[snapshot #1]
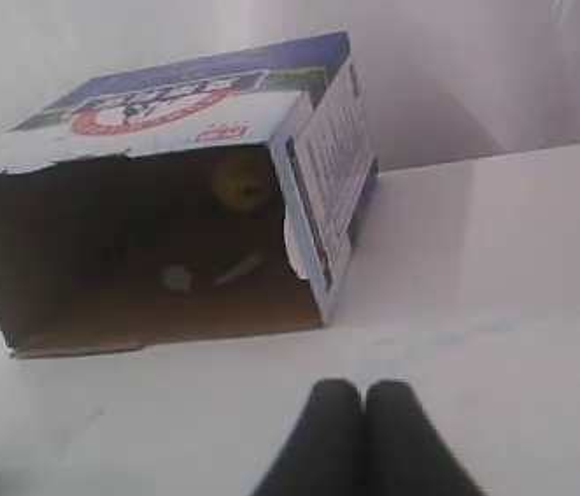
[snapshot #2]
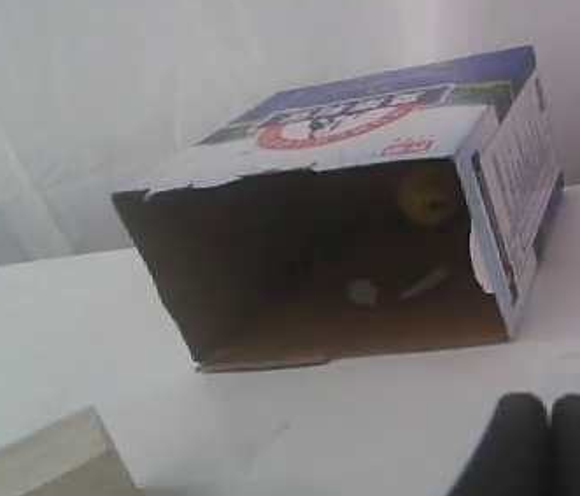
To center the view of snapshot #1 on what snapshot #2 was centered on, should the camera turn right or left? left
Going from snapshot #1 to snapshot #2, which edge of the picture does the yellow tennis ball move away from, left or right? left
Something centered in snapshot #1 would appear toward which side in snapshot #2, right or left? right
